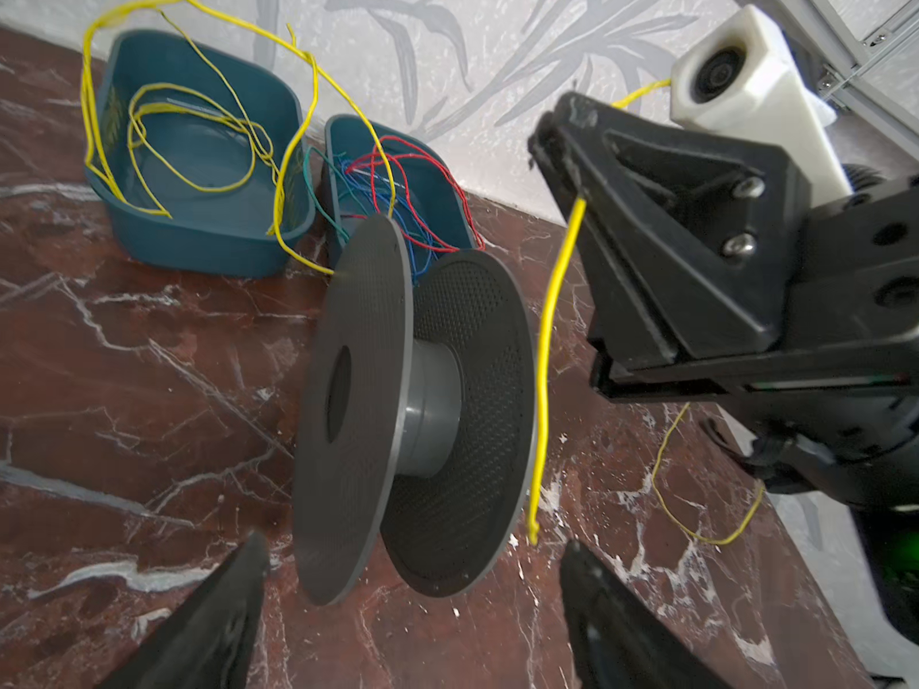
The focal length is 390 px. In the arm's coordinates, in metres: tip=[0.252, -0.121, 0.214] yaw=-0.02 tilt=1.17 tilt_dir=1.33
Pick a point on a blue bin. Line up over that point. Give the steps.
Blue bin: pixel (214, 250)
Going straight down, the gripper lands at: (254, 622)
Gap right in the image: about -0.091 m
Gap up in the image: about 0.228 m
Image right, in the arm's axes = (cos(yaw), sin(yaw)) = (cos(-0.02), sin(-0.02)) = (1.000, -0.020)
Image up, in the arm's axes = (-sin(yaw), cos(yaw)) = (0.020, 1.000)
Move = gap right * image right + gap up * image up = -0.091 * (1.000, -0.020) + 0.228 * (0.020, 1.000) = (-0.086, 0.230) m
Target = tip + move = (0.252, -0.121) + (-0.086, 0.230) = (0.166, 0.109) m
Length of the move = sqrt((-0.086)^2 + 0.230^2) = 0.246 m
Lined up already (within 0.02 m)? 0.246 >= 0.02, so no
